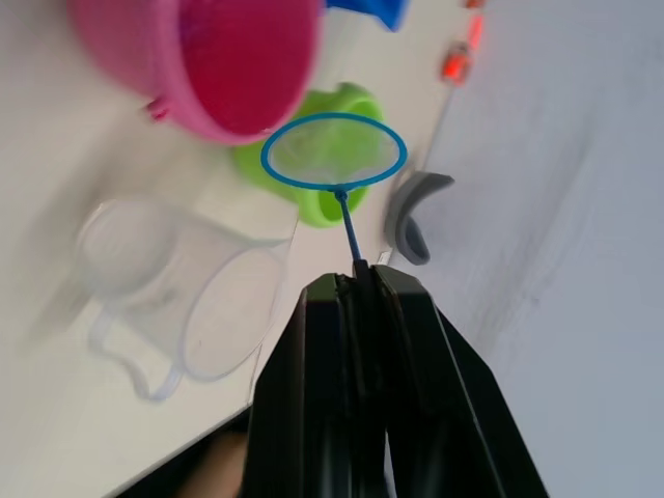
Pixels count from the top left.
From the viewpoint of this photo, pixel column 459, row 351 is 7 centimeters away.
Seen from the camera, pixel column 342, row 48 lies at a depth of 37 centimeters.
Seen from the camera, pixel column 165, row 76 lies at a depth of 16 centimeters.
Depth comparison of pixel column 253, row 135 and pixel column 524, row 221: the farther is pixel column 524, row 221.
